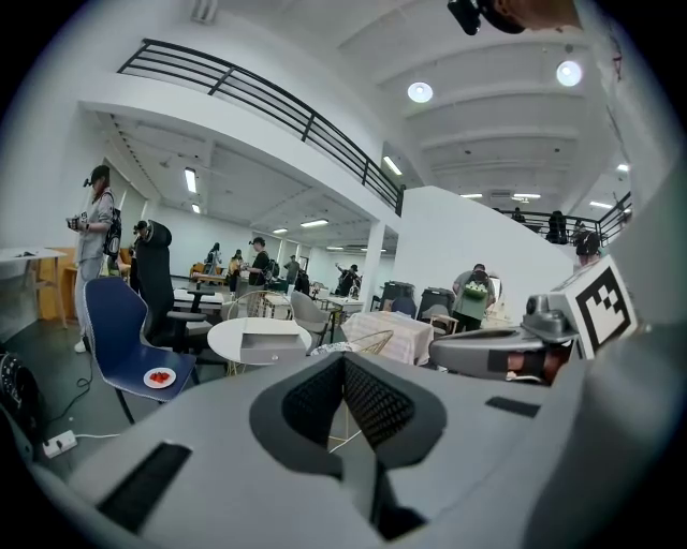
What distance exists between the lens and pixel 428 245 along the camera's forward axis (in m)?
3.56

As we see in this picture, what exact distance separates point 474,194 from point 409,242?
5.35 meters

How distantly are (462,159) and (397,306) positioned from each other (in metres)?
5.85

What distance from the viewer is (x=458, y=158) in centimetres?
423.8

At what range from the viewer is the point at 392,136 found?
3.47 meters

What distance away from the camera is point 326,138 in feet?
7.79

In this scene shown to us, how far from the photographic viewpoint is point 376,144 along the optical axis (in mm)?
3430

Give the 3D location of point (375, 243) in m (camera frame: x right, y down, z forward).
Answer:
(0.697, -0.677, 3.484)

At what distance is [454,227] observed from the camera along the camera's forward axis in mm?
3242

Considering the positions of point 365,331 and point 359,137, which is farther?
point 359,137

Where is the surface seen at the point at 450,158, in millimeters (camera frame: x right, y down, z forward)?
(3809, -4170, 4415)

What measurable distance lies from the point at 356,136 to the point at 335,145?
0.90m

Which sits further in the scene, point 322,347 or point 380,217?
point 380,217

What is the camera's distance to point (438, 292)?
2584mm

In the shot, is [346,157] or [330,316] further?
[346,157]

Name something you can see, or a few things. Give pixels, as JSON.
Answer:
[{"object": "box", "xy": [268, 347]}]

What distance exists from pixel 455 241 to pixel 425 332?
281.7cm

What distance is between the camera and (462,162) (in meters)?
4.37
